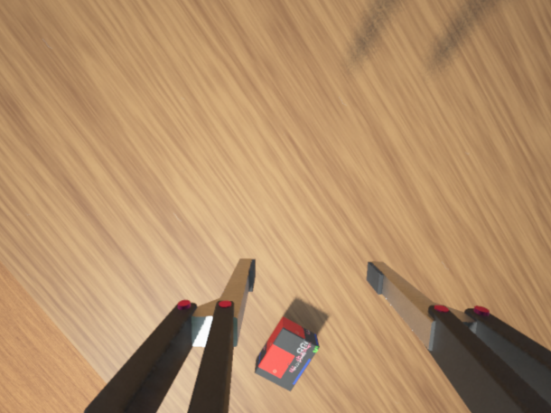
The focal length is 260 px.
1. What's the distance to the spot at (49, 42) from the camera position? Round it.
Roughly 0.26 m.
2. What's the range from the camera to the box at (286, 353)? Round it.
Roughly 0.28 m.
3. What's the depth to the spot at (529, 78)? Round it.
Roughly 0.26 m.
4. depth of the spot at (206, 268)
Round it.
Roughly 0.30 m.
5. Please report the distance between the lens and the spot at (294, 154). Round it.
Roughly 0.28 m.
